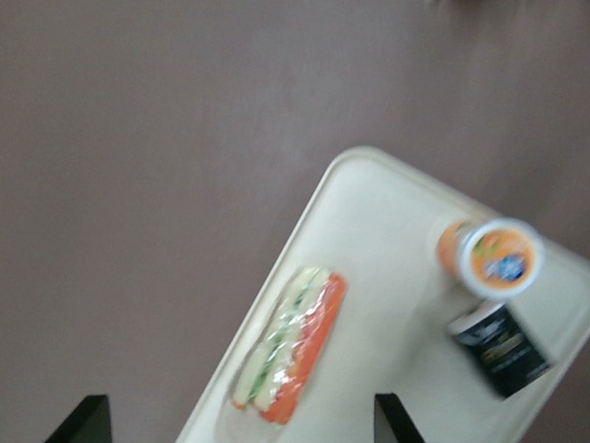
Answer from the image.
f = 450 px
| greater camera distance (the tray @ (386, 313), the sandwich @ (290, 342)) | The tray. |
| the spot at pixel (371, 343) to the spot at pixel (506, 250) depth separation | 3.6 inches. |
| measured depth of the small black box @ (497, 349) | 14.5 inches. |
